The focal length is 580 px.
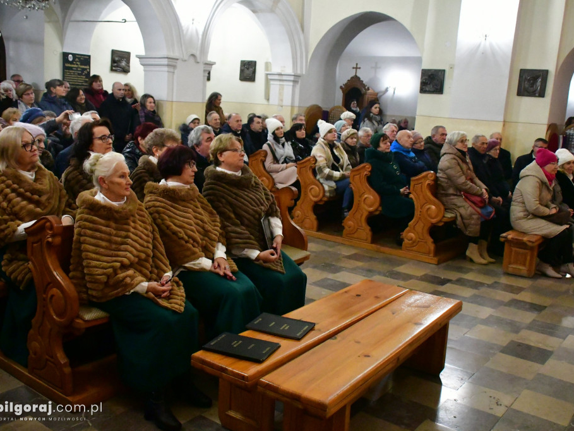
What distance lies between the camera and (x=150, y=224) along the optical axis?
3.05 m

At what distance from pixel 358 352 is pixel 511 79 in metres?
8.38

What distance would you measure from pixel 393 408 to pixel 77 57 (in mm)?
10658

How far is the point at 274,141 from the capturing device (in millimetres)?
7237

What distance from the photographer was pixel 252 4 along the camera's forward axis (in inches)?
427

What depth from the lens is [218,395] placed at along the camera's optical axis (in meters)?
3.06

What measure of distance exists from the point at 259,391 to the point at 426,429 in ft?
3.52

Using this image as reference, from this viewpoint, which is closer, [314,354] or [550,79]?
[314,354]

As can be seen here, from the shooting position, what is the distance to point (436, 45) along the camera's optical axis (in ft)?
33.8

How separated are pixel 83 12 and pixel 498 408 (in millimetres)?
11060

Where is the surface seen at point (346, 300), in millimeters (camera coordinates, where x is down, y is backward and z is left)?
(487, -3304, -340)

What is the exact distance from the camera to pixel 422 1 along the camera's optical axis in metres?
10.6

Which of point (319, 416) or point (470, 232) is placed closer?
point (319, 416)

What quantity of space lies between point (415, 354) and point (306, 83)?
9308 millimetres

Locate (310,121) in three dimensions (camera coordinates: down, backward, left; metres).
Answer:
(-1.99, -12.16, -0.49)

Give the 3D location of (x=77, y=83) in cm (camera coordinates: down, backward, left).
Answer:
(-273, -1183, 431)

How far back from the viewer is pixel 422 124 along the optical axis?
418 inches

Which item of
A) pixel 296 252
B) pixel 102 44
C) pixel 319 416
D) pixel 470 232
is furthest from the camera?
pixel 102 44

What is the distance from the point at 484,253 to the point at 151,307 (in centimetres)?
451

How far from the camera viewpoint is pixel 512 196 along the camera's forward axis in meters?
6.15

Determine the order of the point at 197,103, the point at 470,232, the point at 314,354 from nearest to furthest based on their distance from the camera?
the point at 314,354, the point at 470,232, the point at 197,103

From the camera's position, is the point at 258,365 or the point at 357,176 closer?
the point at 258,365

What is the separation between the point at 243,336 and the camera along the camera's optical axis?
2659 millimetres
